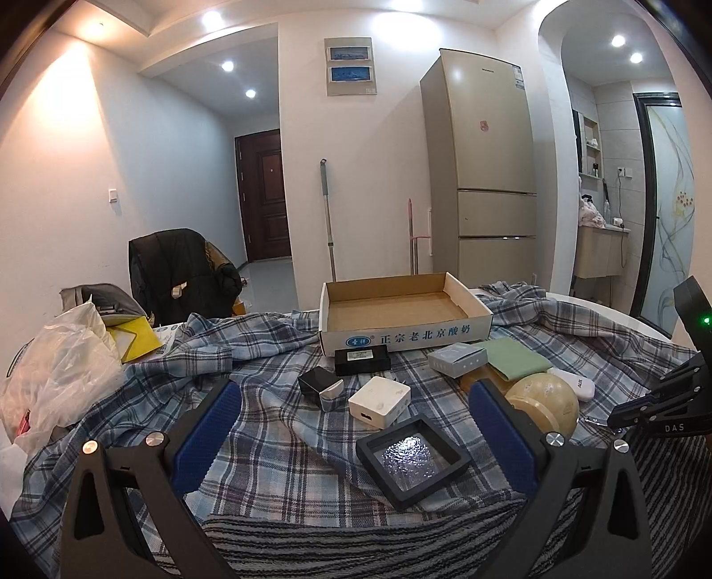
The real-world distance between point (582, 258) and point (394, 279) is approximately 185.8cm.
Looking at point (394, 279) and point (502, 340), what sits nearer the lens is point (502, 340).
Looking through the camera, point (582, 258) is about 146.0cm away.
